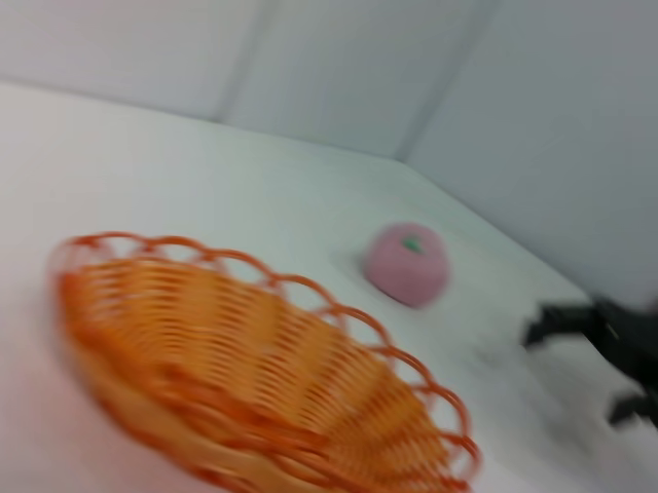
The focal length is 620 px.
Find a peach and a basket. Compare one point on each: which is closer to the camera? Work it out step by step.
Peach: at (407, 265), depth: about 43.4 cm
Basket: at (257, 371), depth: about 27.6 cm
Depths: 27.6 < 43.4
Closer to the camera: basket
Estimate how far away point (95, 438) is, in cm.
21.3
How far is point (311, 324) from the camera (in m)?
0.308
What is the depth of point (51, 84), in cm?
46.7
